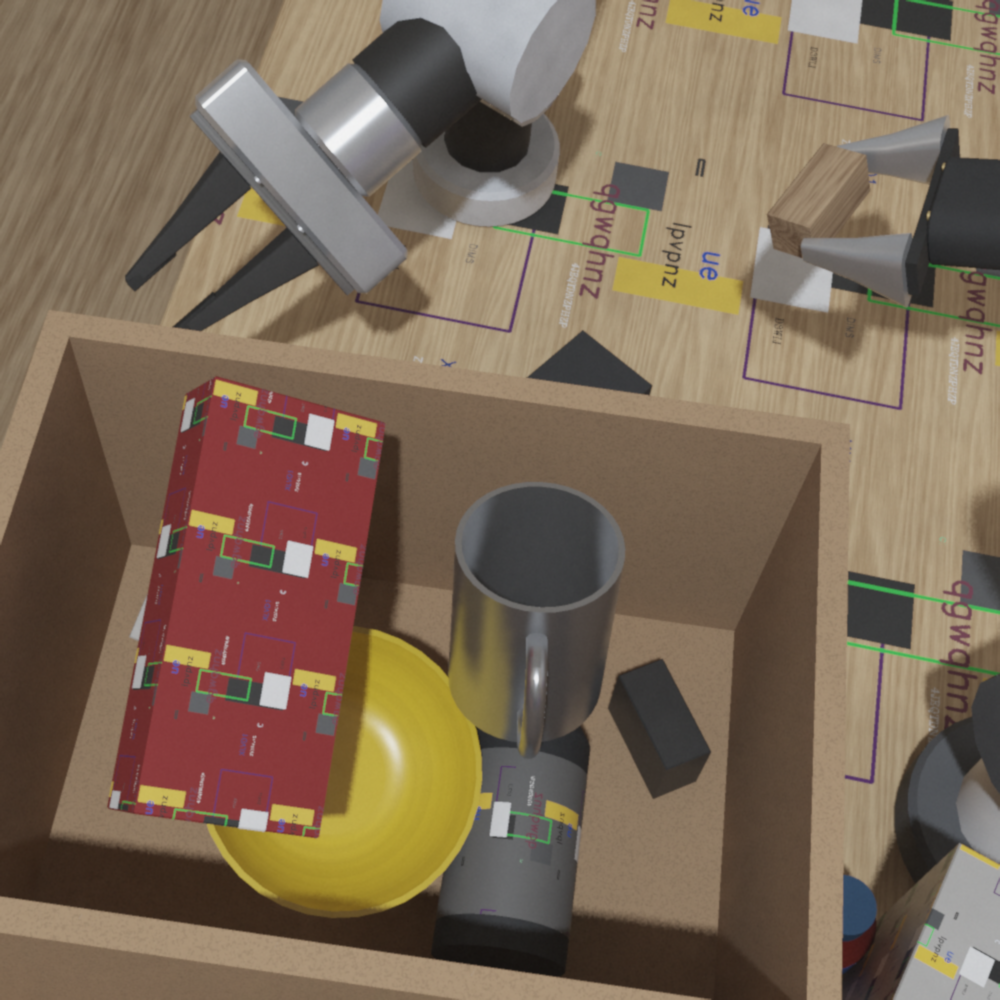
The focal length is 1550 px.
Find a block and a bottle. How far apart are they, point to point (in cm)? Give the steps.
Block: at (819, 198), depth ≈ 79.9 cm
Bottle: at (517, 860), depth ≈ 76.2 cm
Offset across the image ≈ 36.8 cm
Depth offset = 79.9 − 76.2 = 3.7 cm
Straight-line distance = √(offset across the image² + depth offset²) = √(36.8² + 3.7²) = 37.0 cm
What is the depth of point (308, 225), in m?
0.82
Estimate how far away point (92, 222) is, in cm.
191.2
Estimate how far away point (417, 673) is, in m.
0.80
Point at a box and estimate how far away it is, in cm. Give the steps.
Pixel: (249, 612)
Edges: (212, 824), (292, 397)
Apparent size = √((292 − 212)² + (824 − 397)²) = 434 px
Actual size ≈ 19.0 cm
Distance from the camera = focal length × actual size ÷ apparent size = 1550 × 19.0 ÷ 434 = 67.9 cm
